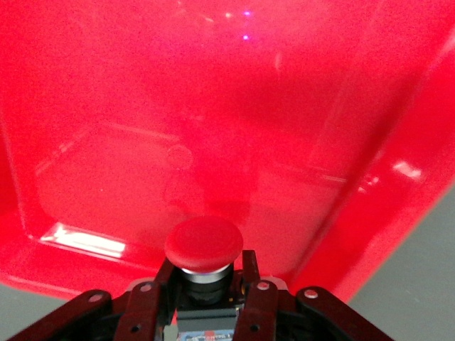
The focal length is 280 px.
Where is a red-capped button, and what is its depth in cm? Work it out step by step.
Position in the image: (202, 244)
Endpoints: (165, 244), (242, 244)
Size in the image = 242 − 165 = 77 px
True size ≈ 3.8 cm
Distance from the camera = focal length × true size ÷ size in the image = 280 × 3.8 ÷ 77 = 13.8 cm
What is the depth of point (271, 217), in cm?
18.5
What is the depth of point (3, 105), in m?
0.157
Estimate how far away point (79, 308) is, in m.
0.104
